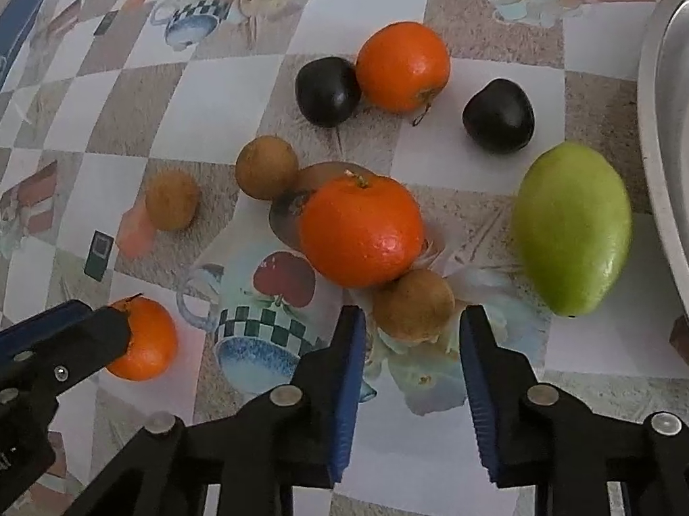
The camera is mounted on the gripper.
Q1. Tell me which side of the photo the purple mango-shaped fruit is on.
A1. The right side, but it's green, not purple.

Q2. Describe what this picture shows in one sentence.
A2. Black gripper jaws reach over a patterned tablecloth holding orange fruits, small round brown ones, two dark ones and a green mango-like fruit, with part of a metal dish at the right edge.

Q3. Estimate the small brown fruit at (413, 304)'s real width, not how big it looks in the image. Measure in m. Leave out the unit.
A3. 0.027

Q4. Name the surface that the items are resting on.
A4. A checkered, printed tablecloth

